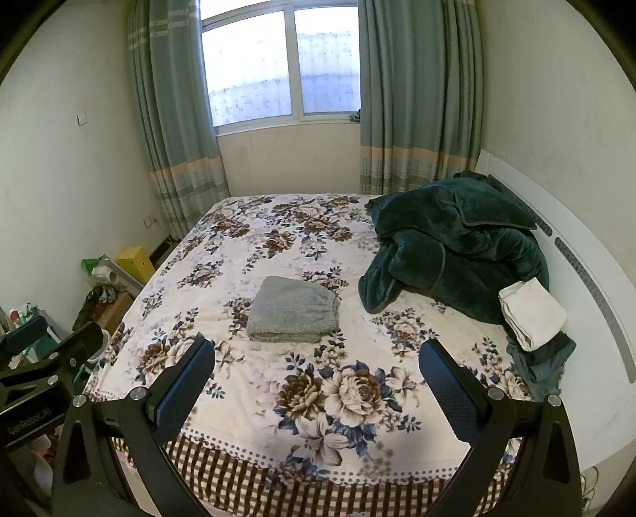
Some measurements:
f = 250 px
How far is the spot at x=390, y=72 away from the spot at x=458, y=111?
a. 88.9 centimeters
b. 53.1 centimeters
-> b
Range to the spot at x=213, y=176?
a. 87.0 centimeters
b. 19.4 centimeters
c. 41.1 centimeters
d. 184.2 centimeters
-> d
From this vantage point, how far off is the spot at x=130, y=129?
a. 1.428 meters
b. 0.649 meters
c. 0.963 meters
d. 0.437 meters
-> a
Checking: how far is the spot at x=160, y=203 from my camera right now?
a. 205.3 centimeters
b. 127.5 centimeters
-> a
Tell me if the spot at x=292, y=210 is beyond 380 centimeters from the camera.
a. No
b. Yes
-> a
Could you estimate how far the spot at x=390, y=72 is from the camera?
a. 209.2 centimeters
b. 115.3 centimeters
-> b
